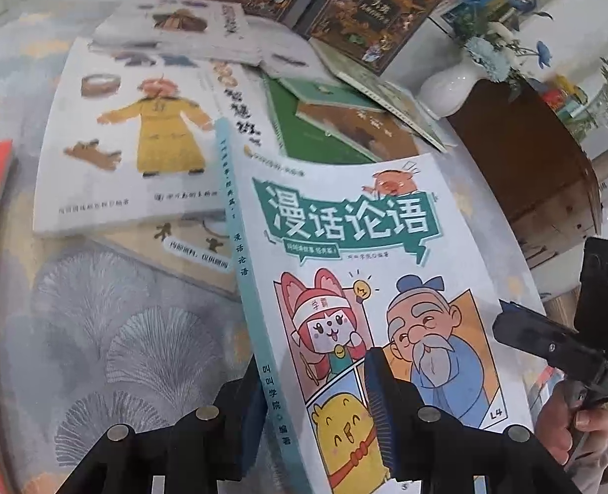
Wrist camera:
From this vantage point, how far off is the comic book near column 371, row 254? Use cm. 17.5 cm
How far into the scene is the white book near column 133, row 145, counting from the camera? Use cm. 15.2 cm
More than 50 cm between the camera and point column 361, row 175? True or false? false
Who's farther from the camera here, point column 77, row 334 or point column 568, row 239? point column 568, row 239
Roughly how far is the white book near column 133, row 145 from the comic book near column 371, row 254 in the actual scene? Use cm. 15.6 cm
Judging by depth only, is point column 136, row 287 nearer to the viewer than point column 472, row 210? True or false? true
